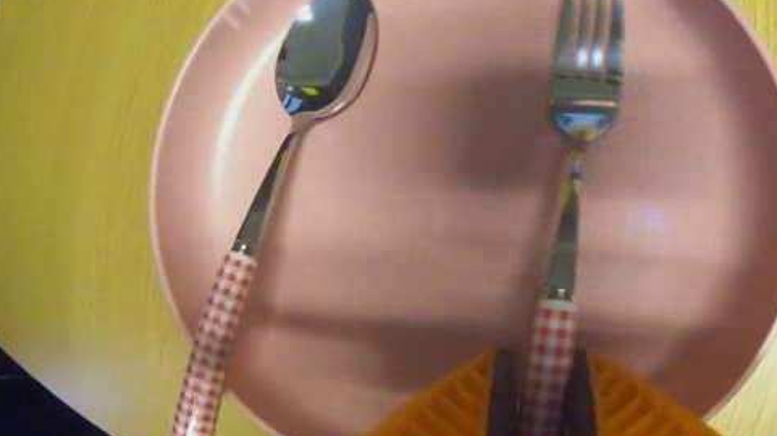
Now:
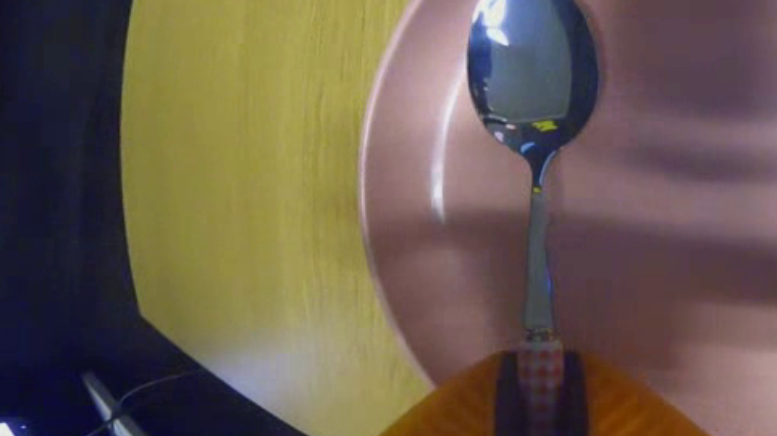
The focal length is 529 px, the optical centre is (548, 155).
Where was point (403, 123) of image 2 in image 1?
[190, 106]
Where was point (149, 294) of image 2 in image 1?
out of view
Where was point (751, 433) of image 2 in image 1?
hidden
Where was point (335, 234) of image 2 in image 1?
[123, 219]
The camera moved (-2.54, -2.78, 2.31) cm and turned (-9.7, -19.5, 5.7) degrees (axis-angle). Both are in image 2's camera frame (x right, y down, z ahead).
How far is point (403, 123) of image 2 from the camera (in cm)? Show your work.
In image 1: (190, 106)
Lens distortion: too large to triangulate
Depth by eye: about 16.3 cm
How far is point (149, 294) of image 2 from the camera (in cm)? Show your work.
In image 1: out of view, so can't triangulate
Depth by eye: about 33.3 cm
